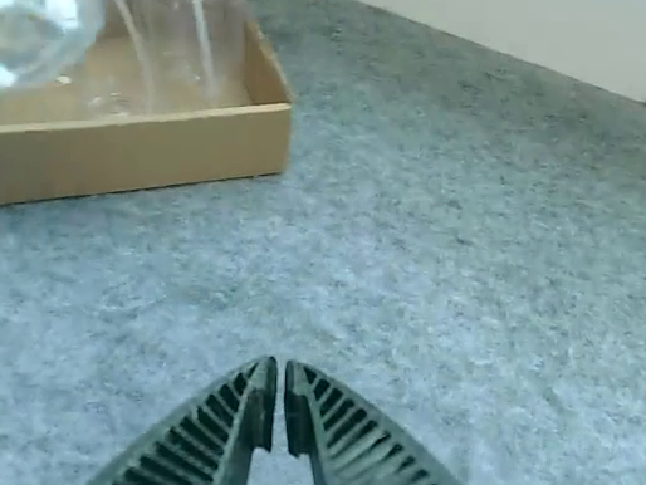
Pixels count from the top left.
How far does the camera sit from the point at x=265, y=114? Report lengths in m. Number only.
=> 0.267
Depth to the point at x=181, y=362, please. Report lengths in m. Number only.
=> 0.217
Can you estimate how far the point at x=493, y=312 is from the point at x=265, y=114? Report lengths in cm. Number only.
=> 13.8
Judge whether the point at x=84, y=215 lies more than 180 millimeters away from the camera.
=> yes
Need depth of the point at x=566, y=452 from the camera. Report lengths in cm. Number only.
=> 21.1
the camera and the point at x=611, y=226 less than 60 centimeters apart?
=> yes
